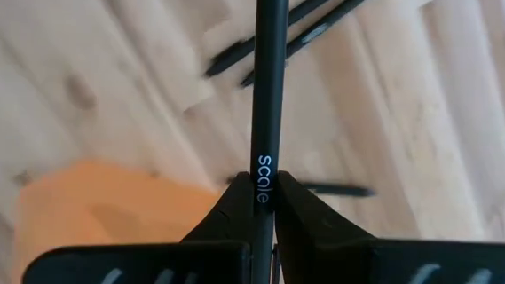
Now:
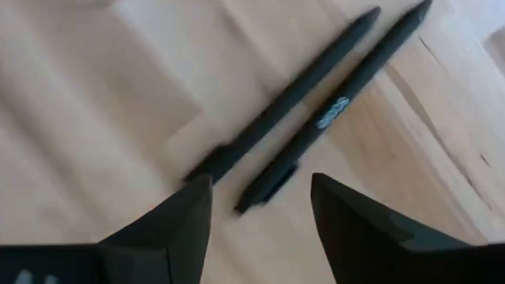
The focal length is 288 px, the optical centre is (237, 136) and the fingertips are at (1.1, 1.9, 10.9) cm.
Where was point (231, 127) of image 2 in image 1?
[250, 28]
